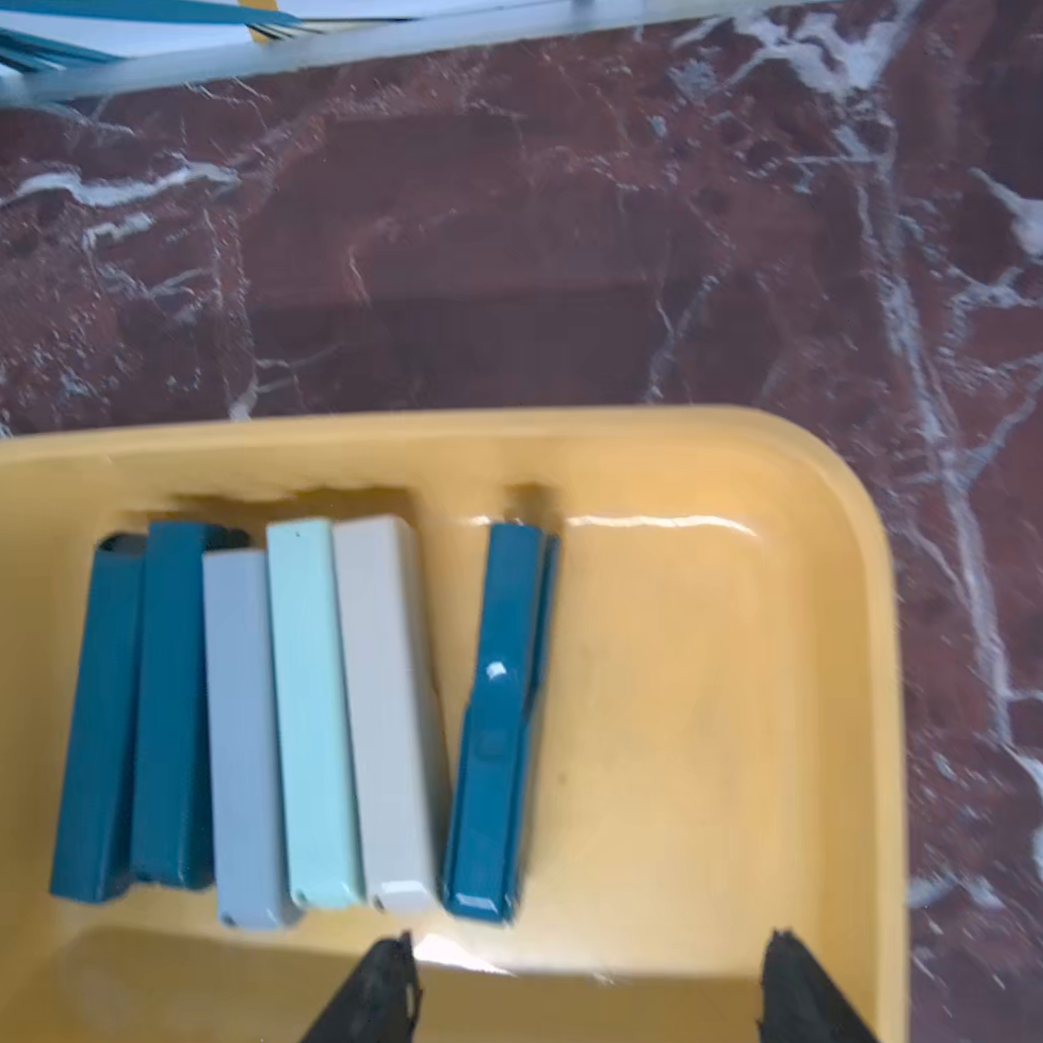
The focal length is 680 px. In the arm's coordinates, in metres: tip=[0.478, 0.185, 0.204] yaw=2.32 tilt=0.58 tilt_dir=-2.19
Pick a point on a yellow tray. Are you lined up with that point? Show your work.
Yellow tray: pixel (84, 1037)
Going straight down, the gripper lands at: (645, 766)
Gap right in the image: about -0.239 m
Gap up in the image: about -0.113 m
Image right, in the arm's axes = (cos(yaw), sin(yaw)) = (cos(2.32), sin(2.32)) = (-0.681, 0.732)
Image up, in the arm's axes = (-sin(yaw), cos(yaw)) = (-0.732, -0.681)
Move = gap right * image right + gap up * image up = -0.239 * (-0.681, 0.732) + (-0.113) * (-0.732, -0.681) = (0.245, -0.098) m
Goal = tip + move = (0.478, 0.185) + (0.245, -0.098) = (0.723, 0.087) m
Distance to move = sqrt(0.245^2 + (-0.098)^2) = 0.264 m
Lined up (within 0.02 m)? 0.264 >= 0.02, so no
